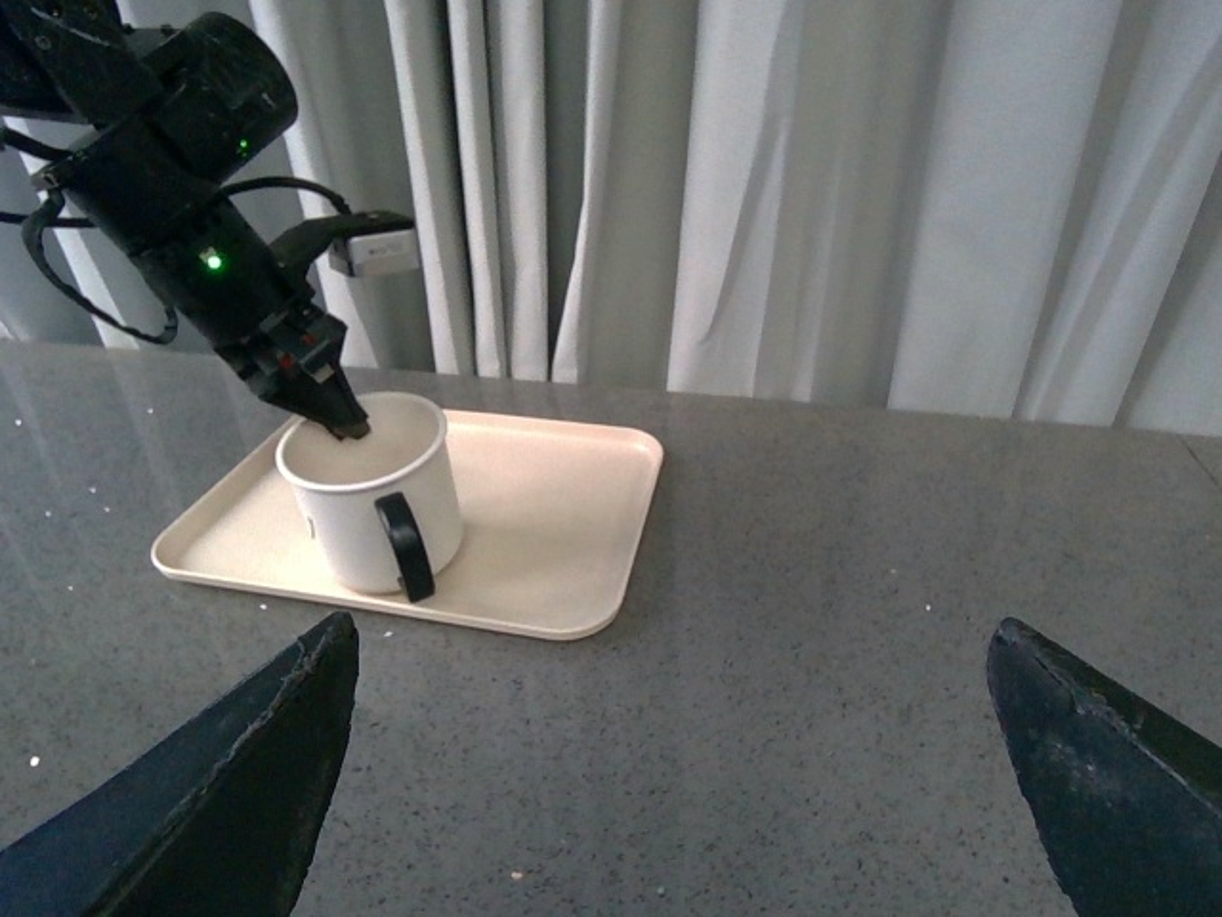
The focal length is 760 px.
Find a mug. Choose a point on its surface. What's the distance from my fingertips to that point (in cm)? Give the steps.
Where the fingertips would meet: pixel (671, 638), depth ≈ 10.0 cm
Mug: pixel (375, 495), depth ≈ 40.1 cm
Forward = object depth - fingertip depth = 40.1 - 10.0 = 30.1 cm
Right of the fingertips ≈ -13.3 cm
Down from the fingertips ≈ -0.8 cm
Distance = sqrt(forward^2 + right^2 + down^2) = sqrt(30.1^2 + (-13.3)^2 + (-0.8)^2) = 32.9 cm
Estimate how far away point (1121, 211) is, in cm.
50.8
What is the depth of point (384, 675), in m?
0.405
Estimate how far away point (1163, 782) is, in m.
0.071
